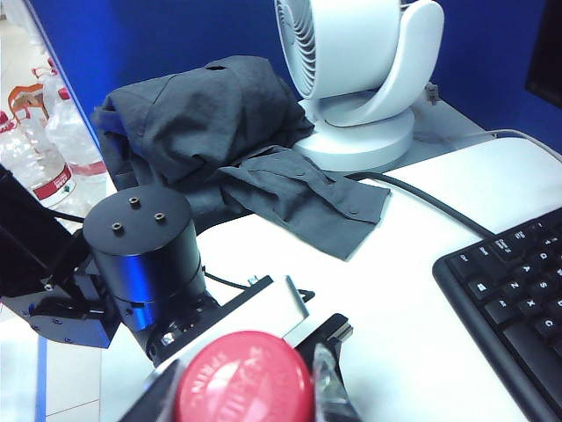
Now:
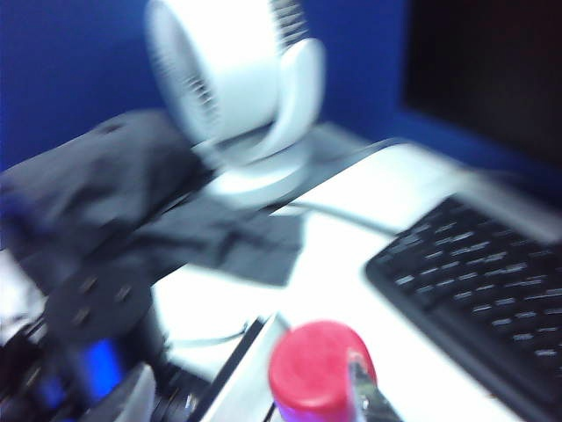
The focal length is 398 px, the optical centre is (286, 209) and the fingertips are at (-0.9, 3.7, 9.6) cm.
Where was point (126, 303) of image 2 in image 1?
[159, 227]
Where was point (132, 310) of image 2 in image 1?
[162, 234]
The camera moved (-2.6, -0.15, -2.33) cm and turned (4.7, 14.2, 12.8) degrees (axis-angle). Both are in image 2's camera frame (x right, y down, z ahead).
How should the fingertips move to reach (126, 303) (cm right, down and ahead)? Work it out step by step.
In image 1: (159, 227)
Lens distortion: small
With the camera's turn undone = (159, 227) rotated by (-4.7, -14.2, -12.8) degrees = (49, 307)
Parallax in x = 49 − 126 = -77 px
Pixels from centre = 49 − 286 = -237 px
Depth = (focal length × move right − pixels from centre × move ahead) / parallax = (398 × (-2.6) − (-237) × (-2.33)) / (-77) = (-1034.8 − 552.21) / (-77) = -1587.01 / (-77) = 20.6 cm
Right of the camera = (x − centre x) × depth / focal length = (126 − 286) × 20.6 / 398 = -8.3 cm
Down from the camera = (y − centre y) × depth / focal length = (303 − 209) × 20.6 / 398 = 4.9 cm
Offset = (right, down, depth) − fingertips = (-8.3, 4.9, 20.6) − (-0.9, 3.7, 9.6) = (-7.4, 1.2, 11.0) cm
Between the fingers? no
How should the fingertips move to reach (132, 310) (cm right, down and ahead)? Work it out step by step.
In image 1: (162, 234)
Lens distortion: small
With the camera's turn undone = (162, 234) rotated by (-4.7, -14.2, -12.8) degrees = (55, 314)
Parallax in x = 55 − 132 = -77 px
Pixels from centre = 55 − 286 = -231 px
Depth = (focal length × move right − pixels from centre × move ahead) / parallax = (398 × (-2.6) − (-231) × (-2.33)) / (-77) = (-1034.8 − 538.23) / (-77) = -1573.03 / (-77) = 20.4 cm
Right of the camera = (x − centre x) × depth / focal length = (132 − 286) × 20.4 / 398 = -7.9 cm
Down from the camera = (y − centre y) × depth / focal length = (310 − 209) × 20.4 / 398 = 5.2 cm
Offset = (right, down, depth) − fingertips = (-7.9, 5.2, 20.4) − (-0.9, 3.7, 9.6) = (-7.0, 1.5, 10.8) cm
Between the fingers? no
